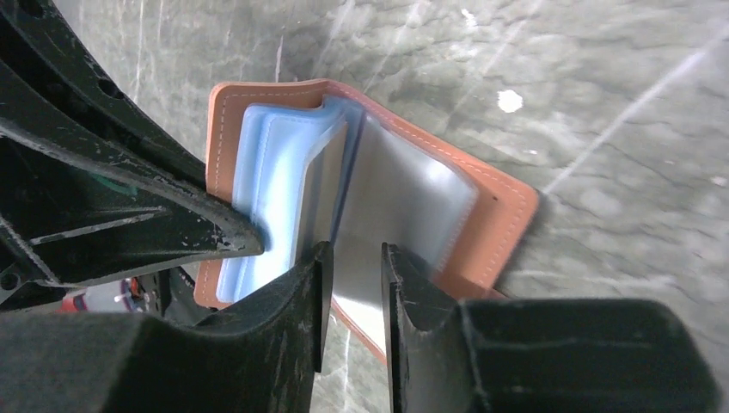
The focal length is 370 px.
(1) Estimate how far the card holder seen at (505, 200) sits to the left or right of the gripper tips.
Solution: right: 5.0 centimeters
